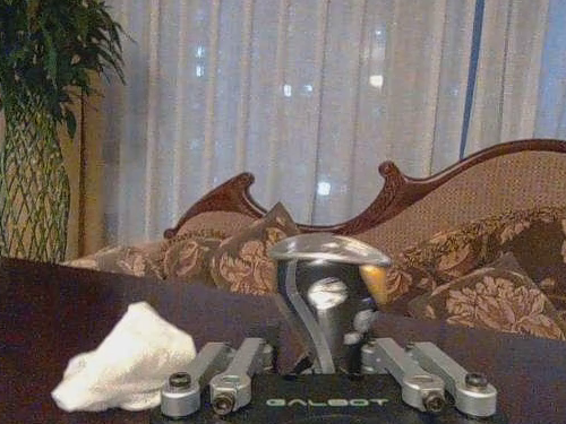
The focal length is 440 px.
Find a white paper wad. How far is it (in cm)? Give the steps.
Position in the image: (123, 358)
Edge pixels: (91, 411), (163, 319)
Size in pixels = √((163 − 91)² + (411 − 319)²) = 117 px
Actual size ≈ 6.9 cm
Distance from the camera = focal length × actual size / size in pixels = 440 × 6.9 / 117 = 25.9 cm
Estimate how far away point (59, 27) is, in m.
1.750
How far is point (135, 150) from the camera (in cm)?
258.3
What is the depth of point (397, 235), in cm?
160.3
